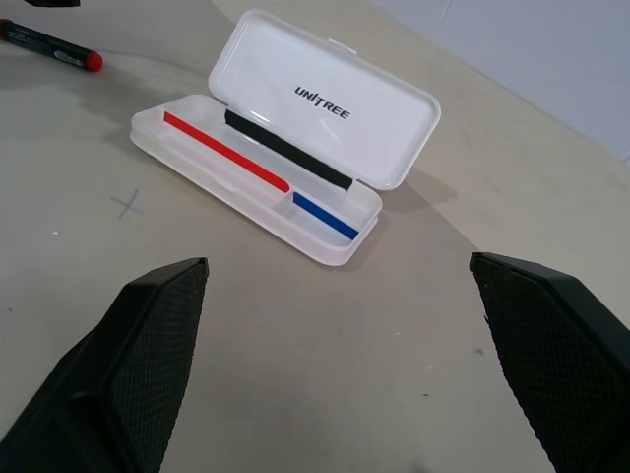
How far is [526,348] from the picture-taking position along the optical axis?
7.8 centimetres

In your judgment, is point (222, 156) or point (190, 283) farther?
point (222, 156)

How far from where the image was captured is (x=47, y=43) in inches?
12.70

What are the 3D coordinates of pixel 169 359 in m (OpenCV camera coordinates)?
(-0.027, 0.024, 0.075)

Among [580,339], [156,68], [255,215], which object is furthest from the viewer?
[156,68]

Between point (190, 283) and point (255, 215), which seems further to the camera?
point (255, 215)

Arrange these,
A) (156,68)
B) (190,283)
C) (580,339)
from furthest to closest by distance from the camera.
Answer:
(156,68) → (190,283) → (580,339)

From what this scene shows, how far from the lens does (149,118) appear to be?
0.28 meters

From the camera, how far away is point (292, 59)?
0.28 m

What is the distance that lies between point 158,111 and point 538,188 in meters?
0.38

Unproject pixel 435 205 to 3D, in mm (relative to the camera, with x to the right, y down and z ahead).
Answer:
(110, -27, 338)

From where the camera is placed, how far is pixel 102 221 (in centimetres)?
22.6

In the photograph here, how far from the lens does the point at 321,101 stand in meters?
0.28

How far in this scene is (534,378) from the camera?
0.07 metres

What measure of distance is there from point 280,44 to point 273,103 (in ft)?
0.15

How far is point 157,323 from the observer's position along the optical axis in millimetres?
71

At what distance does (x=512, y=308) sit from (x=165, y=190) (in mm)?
228

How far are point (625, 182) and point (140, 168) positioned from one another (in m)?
0.56

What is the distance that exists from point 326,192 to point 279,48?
0.11 metres

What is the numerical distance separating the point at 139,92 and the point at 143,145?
0.291ft

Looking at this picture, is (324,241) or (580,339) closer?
(580,339)

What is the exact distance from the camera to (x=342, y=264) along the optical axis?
0.25 m

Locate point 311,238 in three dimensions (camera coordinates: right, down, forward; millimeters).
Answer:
(1, 1, 245)
